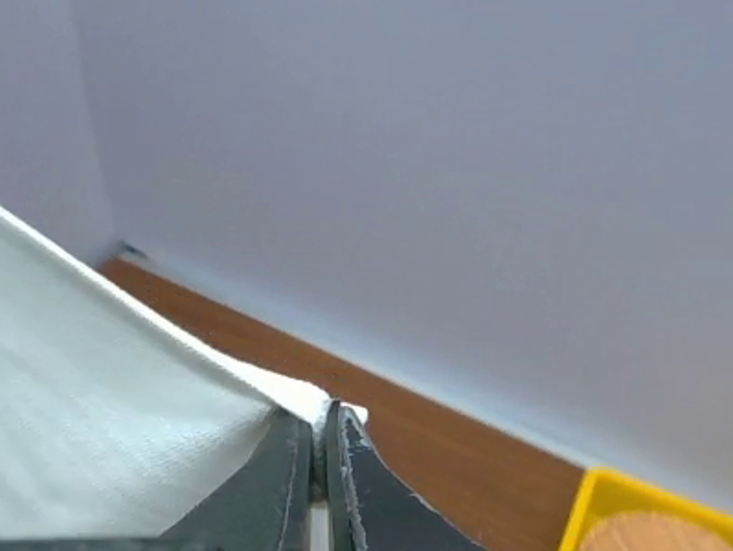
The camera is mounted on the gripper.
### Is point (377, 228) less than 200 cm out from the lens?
yes

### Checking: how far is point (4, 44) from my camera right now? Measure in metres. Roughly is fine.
0.86 m

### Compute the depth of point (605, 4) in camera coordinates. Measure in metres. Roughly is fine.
0.59 m

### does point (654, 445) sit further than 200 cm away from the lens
no

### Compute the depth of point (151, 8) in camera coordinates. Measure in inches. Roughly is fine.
34 in

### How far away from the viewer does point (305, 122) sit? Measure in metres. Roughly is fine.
0.81 m

